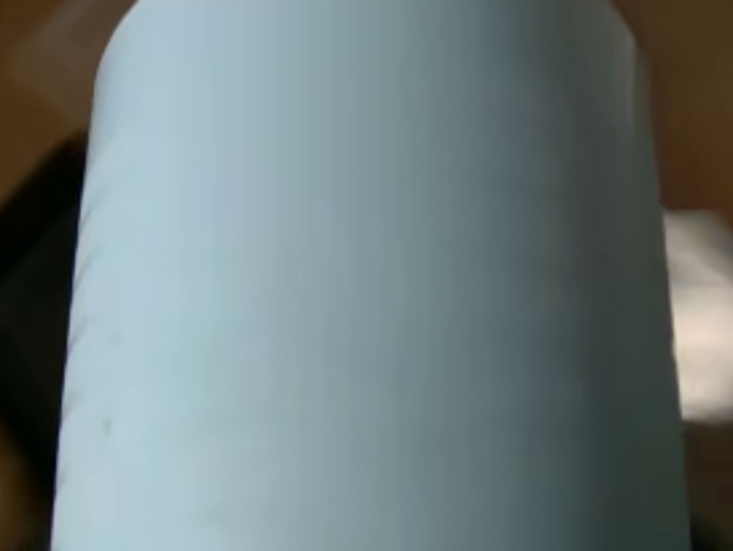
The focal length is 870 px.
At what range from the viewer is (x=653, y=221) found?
9.0 cm

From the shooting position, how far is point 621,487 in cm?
7.3

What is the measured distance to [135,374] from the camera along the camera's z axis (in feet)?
0.24

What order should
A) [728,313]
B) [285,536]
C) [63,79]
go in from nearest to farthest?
[285,536] < [728,313] < [63,79]

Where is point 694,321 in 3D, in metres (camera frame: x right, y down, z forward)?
(0.152, 0.021, 0.400)

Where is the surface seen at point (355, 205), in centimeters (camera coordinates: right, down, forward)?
(-0.1, -0.6, 7.3)

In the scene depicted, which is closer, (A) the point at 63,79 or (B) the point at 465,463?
(B) the point at 465,463

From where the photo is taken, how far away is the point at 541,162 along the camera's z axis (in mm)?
78

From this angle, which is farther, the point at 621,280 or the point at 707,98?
the point at 707,98

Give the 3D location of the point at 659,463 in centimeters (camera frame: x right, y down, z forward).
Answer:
(2.7, 1.7, 7.9)

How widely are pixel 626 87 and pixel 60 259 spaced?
60.0 centimetres

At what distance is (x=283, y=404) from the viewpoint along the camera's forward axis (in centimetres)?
6.8

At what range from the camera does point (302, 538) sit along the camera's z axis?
0.07 m

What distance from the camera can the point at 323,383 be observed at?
6.8 centimetres

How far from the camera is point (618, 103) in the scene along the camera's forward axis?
0.291ft

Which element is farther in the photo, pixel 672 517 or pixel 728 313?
pixel 728 313

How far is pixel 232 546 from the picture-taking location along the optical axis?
6.6 centimetres

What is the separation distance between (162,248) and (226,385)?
1.5 cm

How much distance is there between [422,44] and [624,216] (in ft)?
0.08

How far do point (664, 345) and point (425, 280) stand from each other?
0.03m

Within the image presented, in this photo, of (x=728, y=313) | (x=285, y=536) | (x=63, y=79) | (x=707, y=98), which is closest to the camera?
(x=285, y=536)

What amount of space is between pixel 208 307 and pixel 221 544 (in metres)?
0.02

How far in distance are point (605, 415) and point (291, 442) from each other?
0.03 m
